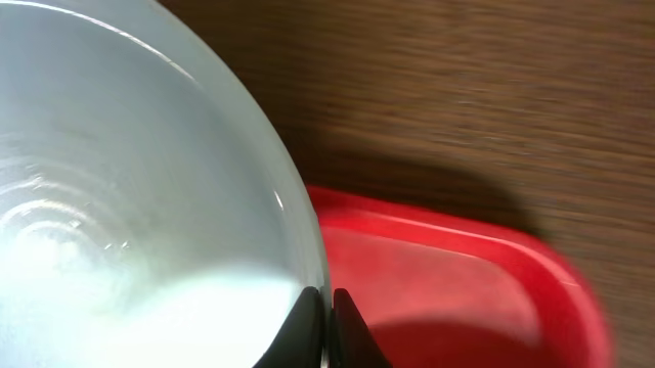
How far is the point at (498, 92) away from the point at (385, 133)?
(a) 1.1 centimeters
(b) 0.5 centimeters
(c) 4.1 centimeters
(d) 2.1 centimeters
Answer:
(c) 4.1 centimeters
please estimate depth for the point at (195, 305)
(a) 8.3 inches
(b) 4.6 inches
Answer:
(b) 4.6 inches
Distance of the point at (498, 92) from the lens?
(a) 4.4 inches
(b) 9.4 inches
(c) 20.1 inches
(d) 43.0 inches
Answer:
(a) 4.4 inches
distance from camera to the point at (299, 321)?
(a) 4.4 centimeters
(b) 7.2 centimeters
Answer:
(b) 7.2 centimeters
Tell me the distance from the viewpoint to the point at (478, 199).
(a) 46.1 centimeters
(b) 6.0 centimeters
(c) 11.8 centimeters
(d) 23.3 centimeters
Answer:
(c) 11.8 centimeters
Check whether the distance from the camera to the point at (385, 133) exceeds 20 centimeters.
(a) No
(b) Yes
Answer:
(a) No
